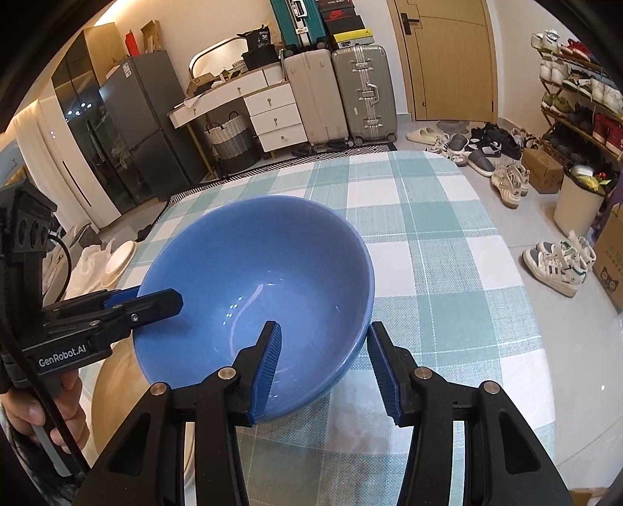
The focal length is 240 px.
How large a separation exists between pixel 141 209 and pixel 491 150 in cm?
363.0

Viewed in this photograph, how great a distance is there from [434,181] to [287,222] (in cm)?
31.3

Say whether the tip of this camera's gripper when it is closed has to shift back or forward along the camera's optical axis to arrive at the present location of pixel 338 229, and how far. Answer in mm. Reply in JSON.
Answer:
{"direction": "forward", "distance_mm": 41}

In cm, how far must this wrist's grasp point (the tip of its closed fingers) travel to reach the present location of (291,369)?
5.9

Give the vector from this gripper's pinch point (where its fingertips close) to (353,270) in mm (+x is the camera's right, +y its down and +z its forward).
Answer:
(19, -35, 29)

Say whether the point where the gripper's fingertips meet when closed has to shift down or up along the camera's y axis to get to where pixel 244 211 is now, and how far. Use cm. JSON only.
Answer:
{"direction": "up", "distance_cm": 9.0}

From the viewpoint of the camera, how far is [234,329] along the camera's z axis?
20.6 cm

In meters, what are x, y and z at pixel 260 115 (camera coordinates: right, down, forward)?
(-0.514, -1.253, 1.615)

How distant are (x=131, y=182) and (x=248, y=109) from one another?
1.809m

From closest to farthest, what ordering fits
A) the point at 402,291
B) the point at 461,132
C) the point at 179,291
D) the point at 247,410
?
1. the point at 247,410
2. the point at 179,291
3. the point at 402,291
4. the point at 461,132

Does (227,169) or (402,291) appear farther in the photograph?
(227,169)

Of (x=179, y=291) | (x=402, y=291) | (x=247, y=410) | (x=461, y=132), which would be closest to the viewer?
(x=247, y=410)

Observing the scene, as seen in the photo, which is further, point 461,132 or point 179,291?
point 461,132

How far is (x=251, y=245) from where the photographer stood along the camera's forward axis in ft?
0.717

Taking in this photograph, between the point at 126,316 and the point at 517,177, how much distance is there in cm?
153.4

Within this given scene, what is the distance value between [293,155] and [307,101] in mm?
514

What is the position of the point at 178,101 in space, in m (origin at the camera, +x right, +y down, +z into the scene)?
(-1.423, -1.643, 1.585)

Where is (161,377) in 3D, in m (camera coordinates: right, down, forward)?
(-0.108, 0.073, 0.121)

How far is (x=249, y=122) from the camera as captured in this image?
1.799 meters

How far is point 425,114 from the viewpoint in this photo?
76.72 inches

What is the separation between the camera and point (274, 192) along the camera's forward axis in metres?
0.470

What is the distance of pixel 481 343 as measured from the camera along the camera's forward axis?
0.193 metres

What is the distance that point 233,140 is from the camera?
1766 mm

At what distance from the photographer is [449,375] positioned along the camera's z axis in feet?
0.604

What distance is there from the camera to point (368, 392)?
0.650 feet

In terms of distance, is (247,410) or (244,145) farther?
(244,145)

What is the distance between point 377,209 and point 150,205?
290.8 centimetres
